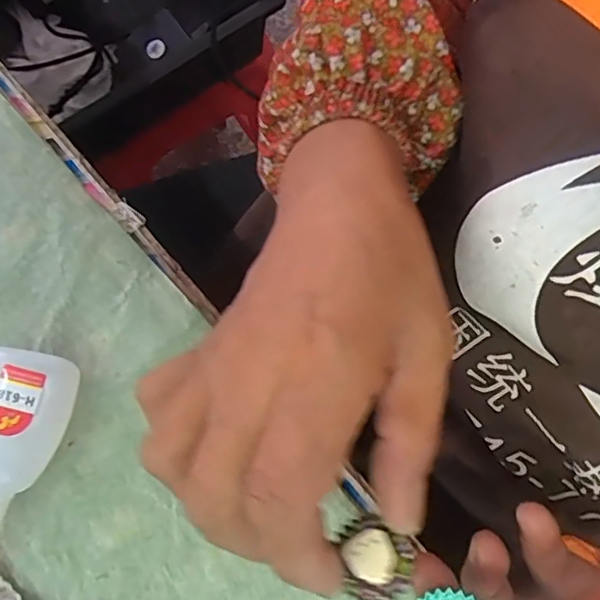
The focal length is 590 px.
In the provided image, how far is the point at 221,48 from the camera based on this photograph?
1.972ft

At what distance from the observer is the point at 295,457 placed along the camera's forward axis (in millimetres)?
170

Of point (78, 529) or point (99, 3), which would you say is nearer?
point (78, 529)

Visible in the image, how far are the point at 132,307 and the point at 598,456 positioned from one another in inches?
9.01

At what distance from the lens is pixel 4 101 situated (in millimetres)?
342

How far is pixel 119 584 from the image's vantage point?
0.869ft

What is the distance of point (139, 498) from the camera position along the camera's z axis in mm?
275

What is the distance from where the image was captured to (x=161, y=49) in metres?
0.613

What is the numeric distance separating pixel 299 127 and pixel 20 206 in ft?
0.572

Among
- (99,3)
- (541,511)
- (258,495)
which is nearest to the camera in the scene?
(258,495)

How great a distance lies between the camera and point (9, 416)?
0.257 meters

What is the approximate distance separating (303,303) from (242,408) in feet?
0.124

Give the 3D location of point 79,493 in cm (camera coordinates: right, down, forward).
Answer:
(-10.3, 9.0, 27.4)

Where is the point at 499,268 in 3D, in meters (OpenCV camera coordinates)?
(0.081, -0.013, 0.240)

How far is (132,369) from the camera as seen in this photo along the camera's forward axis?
11.54 inches

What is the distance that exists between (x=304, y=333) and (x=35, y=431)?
0.507 ft

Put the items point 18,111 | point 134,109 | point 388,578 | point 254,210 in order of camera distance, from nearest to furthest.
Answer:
1. point 388,578
2. point 18,111
3. point 254,210
4. point 134,109

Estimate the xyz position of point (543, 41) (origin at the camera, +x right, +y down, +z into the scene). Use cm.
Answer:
(8.3, -8.8, 19.8)

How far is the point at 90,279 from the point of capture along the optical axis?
1.005 ft

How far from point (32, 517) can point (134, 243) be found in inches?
5.67

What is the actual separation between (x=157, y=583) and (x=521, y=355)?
0.195 m

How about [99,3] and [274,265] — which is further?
[99,3]

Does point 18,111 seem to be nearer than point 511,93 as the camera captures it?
No
